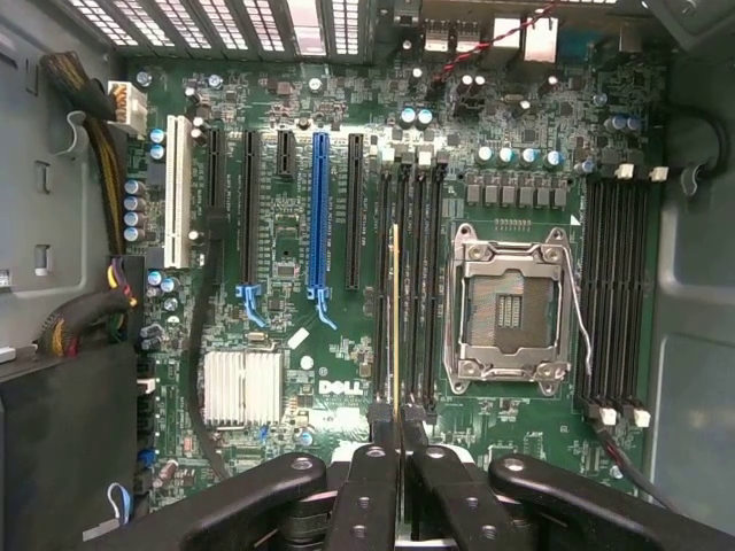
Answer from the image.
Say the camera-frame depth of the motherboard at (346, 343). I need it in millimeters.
274 mm.
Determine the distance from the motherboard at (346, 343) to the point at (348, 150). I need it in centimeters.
11.4 cm.
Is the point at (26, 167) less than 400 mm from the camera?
Yep.
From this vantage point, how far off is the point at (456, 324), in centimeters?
27.2 cm.
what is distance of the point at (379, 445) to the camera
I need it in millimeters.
114 mm.
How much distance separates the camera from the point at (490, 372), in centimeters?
27.2 cm.
